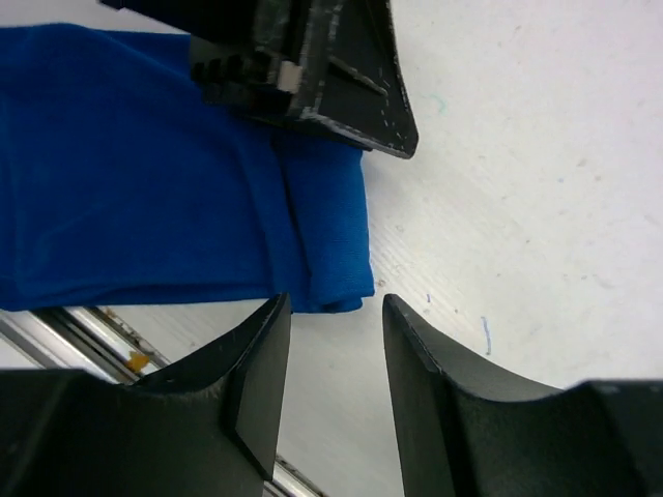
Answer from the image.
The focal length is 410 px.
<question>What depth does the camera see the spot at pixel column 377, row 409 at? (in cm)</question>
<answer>24.2 centimeters</answer>
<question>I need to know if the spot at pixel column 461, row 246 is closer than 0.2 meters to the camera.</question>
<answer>no</answer>
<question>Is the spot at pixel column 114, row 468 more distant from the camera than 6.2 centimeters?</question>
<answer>no</answer>
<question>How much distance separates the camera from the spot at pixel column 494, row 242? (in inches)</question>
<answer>10.2 inches</answer>
